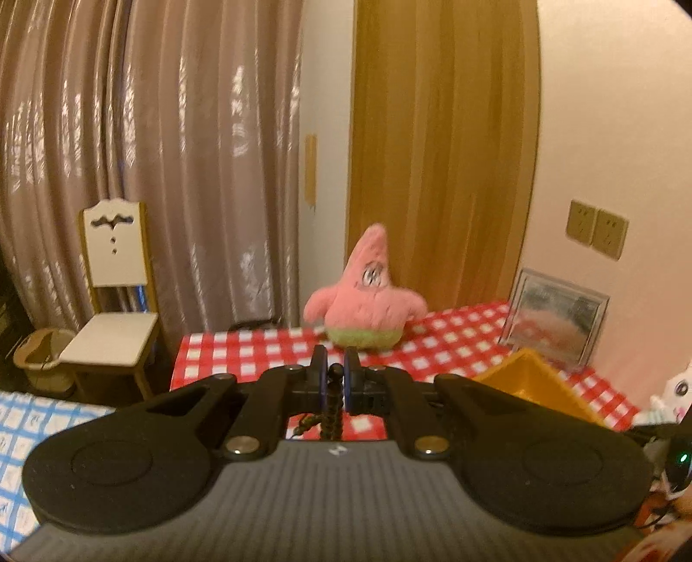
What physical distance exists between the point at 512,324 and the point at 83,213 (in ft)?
5.414

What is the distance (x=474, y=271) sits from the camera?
0.764 metres

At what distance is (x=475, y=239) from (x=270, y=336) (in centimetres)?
52.7

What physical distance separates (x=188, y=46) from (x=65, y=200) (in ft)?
2.993

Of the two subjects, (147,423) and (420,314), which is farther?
(420,314)

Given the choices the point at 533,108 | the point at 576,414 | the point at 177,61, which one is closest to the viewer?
the point at 576,414

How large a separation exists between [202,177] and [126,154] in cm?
37.8

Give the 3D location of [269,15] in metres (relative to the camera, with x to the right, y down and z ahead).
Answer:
(-0.293, -1.113, 1.031)

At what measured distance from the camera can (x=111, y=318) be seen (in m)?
1.220

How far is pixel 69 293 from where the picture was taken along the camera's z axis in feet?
4.088

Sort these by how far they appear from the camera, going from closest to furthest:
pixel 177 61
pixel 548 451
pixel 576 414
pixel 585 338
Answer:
pixel 548 451, pixel 576 414, pixel 585 338, pixel 177 61

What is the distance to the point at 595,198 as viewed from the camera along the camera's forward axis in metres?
0.523

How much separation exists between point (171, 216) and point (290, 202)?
0.553 meters

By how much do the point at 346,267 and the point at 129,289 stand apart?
122.4 cm

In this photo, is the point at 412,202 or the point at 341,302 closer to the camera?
the point at 341,302

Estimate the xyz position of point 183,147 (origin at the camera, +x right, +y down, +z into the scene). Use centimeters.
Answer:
(-66.0, -54.1, 119.3)

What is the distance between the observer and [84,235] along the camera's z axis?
113.3 cm

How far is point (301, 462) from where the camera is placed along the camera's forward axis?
0.055m

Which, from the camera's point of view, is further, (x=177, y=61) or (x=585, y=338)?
(x=177, y=61)

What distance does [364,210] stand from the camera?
630 millimetres

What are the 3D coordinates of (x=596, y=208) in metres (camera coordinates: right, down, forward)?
(0.564, -0.144, 0.525)

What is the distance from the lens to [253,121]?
1235mm

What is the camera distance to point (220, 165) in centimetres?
131.2
